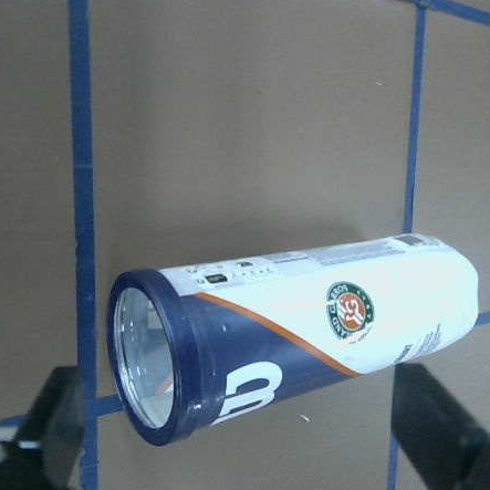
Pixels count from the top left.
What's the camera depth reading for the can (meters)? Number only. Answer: 0.208
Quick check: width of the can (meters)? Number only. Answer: 0.068
